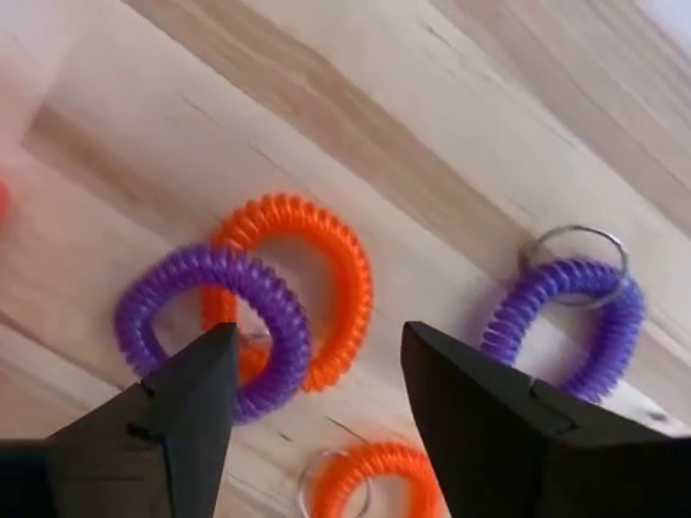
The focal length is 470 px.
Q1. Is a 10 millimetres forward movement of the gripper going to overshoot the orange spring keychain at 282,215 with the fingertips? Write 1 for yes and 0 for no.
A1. 0

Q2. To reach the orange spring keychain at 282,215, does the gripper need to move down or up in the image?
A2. up

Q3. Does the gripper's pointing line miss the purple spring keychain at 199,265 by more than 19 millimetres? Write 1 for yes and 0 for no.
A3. 1

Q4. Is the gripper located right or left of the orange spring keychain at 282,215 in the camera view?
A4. right

